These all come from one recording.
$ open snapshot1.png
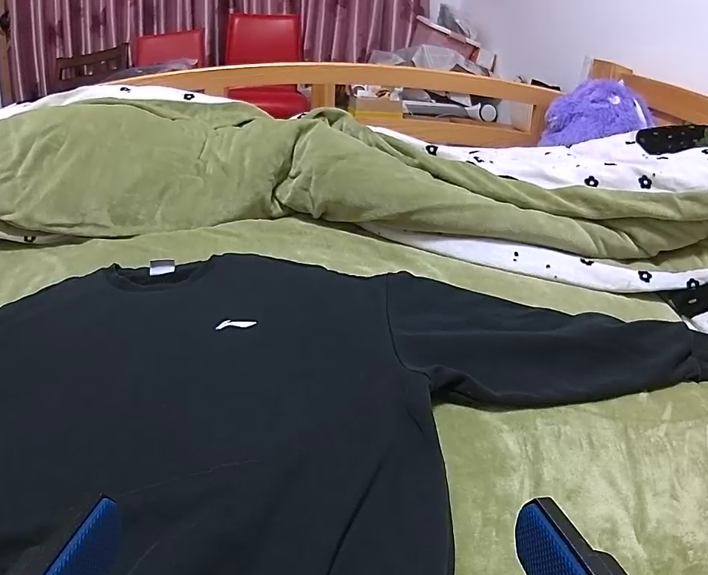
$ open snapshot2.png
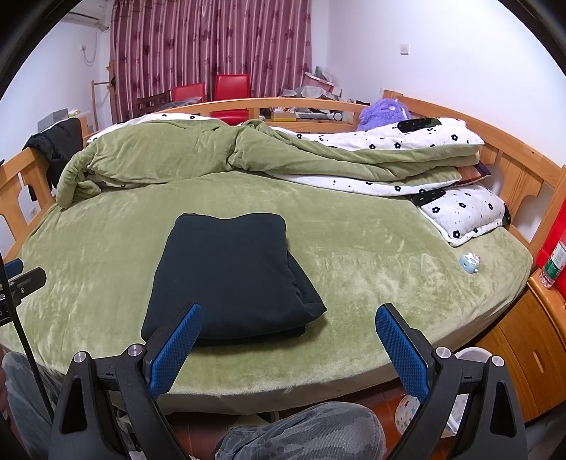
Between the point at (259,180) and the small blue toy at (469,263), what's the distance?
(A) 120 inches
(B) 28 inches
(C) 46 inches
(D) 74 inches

B

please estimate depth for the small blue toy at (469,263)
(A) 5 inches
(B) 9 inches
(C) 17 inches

C

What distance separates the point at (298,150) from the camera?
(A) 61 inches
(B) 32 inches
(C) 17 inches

B

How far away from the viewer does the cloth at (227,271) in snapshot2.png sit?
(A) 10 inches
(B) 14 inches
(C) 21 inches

B

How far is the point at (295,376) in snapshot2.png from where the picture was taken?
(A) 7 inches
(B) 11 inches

B

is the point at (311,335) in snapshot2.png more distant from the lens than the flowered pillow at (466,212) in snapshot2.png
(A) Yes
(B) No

B

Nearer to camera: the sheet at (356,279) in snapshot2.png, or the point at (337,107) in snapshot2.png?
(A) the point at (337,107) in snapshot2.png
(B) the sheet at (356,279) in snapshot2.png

B

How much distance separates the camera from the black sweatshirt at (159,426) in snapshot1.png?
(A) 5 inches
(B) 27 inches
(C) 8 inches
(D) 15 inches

D

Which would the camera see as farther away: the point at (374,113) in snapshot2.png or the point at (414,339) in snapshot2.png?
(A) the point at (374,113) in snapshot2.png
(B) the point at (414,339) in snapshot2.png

A

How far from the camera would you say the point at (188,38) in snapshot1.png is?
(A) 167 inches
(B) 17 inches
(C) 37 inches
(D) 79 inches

D

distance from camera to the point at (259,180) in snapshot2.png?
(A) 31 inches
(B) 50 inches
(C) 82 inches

A

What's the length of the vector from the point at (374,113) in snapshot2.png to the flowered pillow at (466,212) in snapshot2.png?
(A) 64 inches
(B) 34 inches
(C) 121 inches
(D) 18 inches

B

